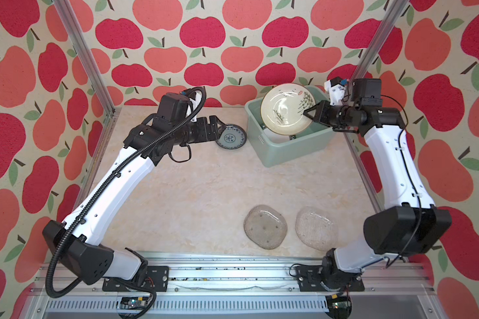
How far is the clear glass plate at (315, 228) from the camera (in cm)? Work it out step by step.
Opposite edges: (315, 207), (315, 249)
Real size ≈ 14.8 cm
Size in pixels = 249 - 207 = 42 px
Focal length ≈ 240 px
Depth = focal length × real size / size in pixels = 240 × 14.8 / 42 = 84.6 cm
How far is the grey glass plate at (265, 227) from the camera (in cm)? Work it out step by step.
Opposite edges: (251, 241), (279, 213)
Real size ≈ 14.6 cm
Size in pixels = √((279 - 251)² + (241 - 213)²) = 40 px
Depth = focal length × real size / size in pixels = 240 × 14.6 / 40 = 87.6 cm
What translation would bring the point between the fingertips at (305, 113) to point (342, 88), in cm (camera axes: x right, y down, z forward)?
7.7, -6.7, -8.5
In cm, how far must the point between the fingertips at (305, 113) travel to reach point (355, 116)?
22.0
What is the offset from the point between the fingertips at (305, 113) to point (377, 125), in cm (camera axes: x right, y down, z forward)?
5.3, 4.8, -26.9
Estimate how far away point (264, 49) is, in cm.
103.5
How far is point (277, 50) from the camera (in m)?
1.03
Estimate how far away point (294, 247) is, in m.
0.82
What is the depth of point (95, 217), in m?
0.41
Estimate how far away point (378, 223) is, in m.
0.47
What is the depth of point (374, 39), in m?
0.96
